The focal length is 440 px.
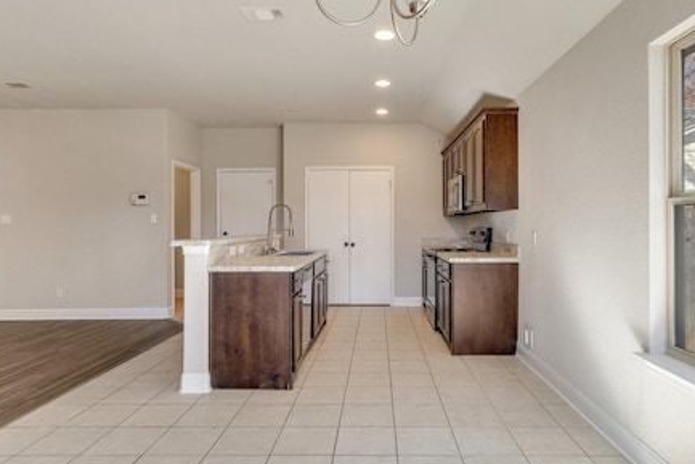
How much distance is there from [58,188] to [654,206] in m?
6.31

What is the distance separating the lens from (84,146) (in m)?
5.70

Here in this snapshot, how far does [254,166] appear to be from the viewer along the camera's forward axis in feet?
22.0

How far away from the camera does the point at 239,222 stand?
671cm

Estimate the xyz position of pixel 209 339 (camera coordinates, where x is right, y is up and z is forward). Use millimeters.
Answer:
(-996, -780, 3249)

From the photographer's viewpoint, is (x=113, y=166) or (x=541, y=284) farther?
(x=113, y=166)

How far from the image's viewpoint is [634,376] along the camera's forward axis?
7.02ft

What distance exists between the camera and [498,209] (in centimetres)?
416

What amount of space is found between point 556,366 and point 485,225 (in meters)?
2.45

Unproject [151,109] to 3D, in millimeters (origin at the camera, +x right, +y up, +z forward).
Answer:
(-2450, 1537, 5621)

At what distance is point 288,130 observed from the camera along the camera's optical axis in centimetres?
635

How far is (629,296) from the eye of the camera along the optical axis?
2203mm

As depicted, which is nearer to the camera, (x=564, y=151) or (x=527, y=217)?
(x=564, y=151)

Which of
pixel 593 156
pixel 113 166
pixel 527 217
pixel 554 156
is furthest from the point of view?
pixel 113 166

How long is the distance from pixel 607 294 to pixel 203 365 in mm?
2708

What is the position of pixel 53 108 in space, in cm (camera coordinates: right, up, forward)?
(-366, 155, 564)

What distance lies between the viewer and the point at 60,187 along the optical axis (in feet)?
18.8

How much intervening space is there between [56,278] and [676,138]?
6.50 m

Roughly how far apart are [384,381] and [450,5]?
268cm

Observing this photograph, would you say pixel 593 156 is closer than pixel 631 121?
No

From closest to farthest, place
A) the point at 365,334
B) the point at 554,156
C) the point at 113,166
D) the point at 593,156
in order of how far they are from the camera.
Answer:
the point at 593,156 → the point at 554,156 → the point at 365,334 → the point at 113,166

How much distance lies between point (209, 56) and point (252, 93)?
109cm

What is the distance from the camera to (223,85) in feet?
15.3
